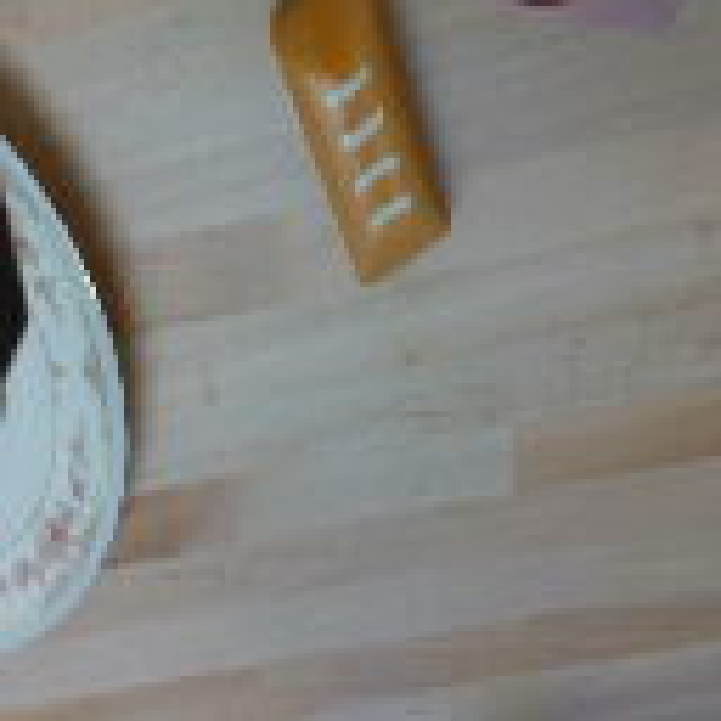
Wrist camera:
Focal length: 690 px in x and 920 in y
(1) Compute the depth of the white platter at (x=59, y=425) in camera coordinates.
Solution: 37.8 centimetres
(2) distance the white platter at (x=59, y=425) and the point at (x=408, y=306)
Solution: 19.4 centimetres
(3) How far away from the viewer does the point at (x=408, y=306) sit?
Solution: 36.0 centimetres
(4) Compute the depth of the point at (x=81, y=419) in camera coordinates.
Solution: 37.1 centimetres
